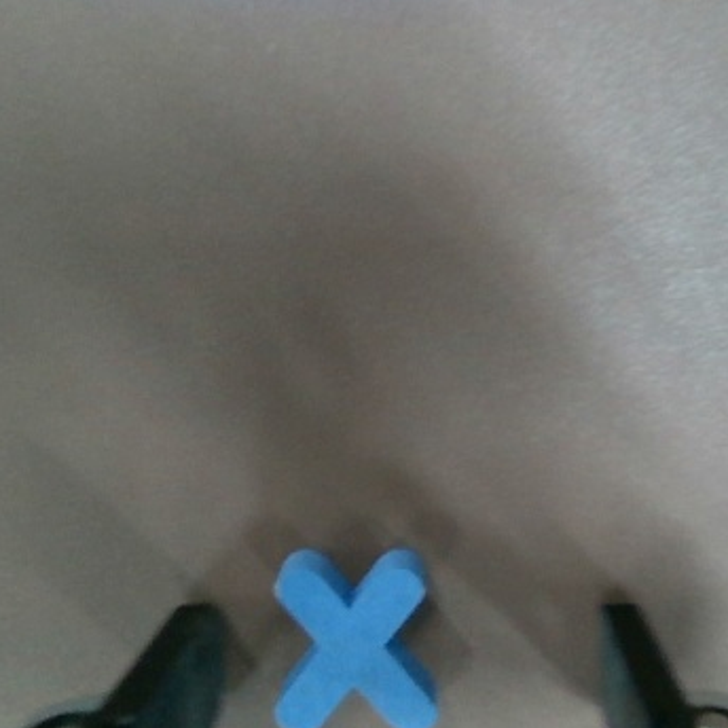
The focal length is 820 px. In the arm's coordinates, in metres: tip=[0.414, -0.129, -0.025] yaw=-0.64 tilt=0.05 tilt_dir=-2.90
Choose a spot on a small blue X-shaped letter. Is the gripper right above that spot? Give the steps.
Small blue X-shaped letter: pixel (352, 623)
Where the gripper would land: (408, 633)
Offset right in the image: about -0.008 m
Offset up in the image: about 0.012 m
Image right, in the arm's axes = (cos(yaw), sin(yaw)) = (cos(-0.64), sin(-0.64)) = (0.802, -0.597)
Image up, in the arm's axes = (-sin(yaw), cos(yaw)) = (0.597, 0.802)
Move = offset right * image right + offset up * image up = -0.008 * (0.802, -0.597) + 0.012 * (0.597, 0.802) = (0.001, 0.014) m
Target = tip + move = (0.414, -0.129) + (0.001, 0.014) = (0.415, -0.115) m
Length of the move = sqrt(0.001^2 + 0.014^2) = 0.014 m
Lined up (within 0.02 m)? 0.014 < 0.02, so yes
